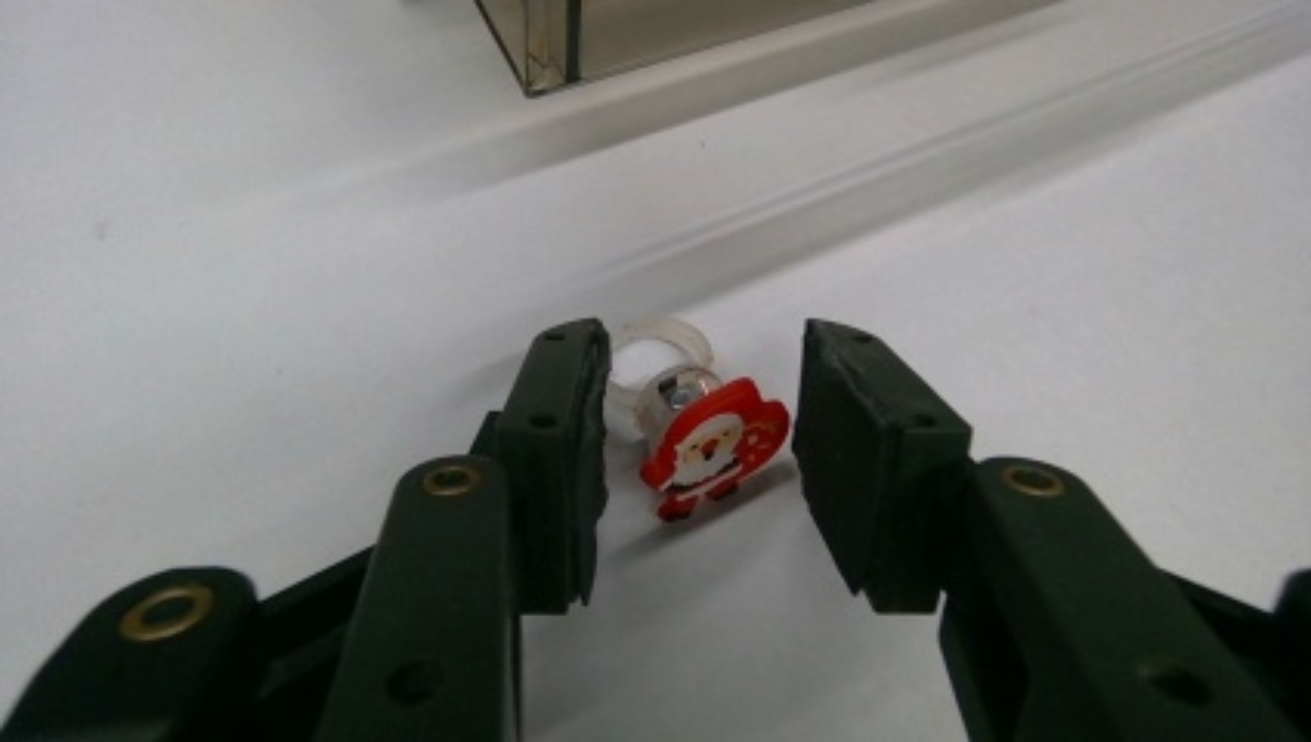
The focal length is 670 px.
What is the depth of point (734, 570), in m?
0.105
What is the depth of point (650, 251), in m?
0.127
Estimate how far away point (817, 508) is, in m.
0.100
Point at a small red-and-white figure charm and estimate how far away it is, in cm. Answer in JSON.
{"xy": [712, 425], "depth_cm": 9.2}
